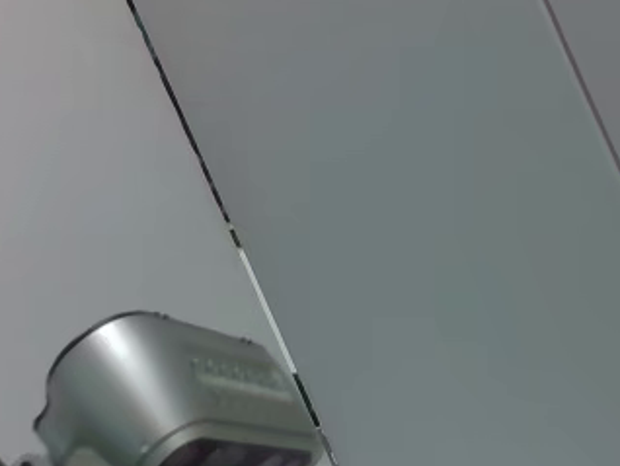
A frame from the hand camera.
| viewer distance to point (x=591, y=75) | 61.7 cm |
| point (x=0, y=223) observed depth | 88.7 cm |
| distance from camera to point (x=127, y=303) | 91.3 cm |
| measured distance point (x=468, y=427) to point (x=383, y=43) | 26.1 cm |
| point (x=199, y=147) distance from lens | 96.6 cm |
| farther target (point (x=468, y=427), point (x=236, y=170)) | point (x=236, y=170) |
